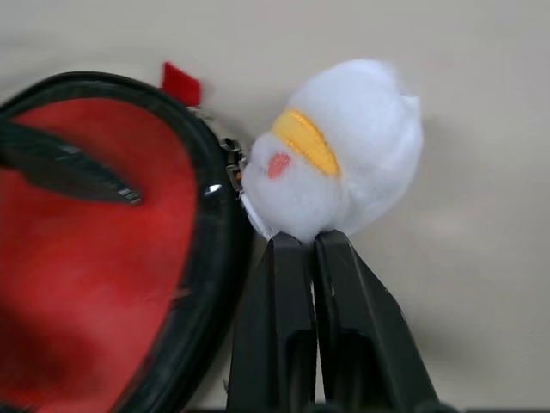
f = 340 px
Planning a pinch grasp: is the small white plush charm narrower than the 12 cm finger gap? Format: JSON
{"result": true}
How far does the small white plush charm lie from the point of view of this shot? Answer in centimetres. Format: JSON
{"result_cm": 9.0}
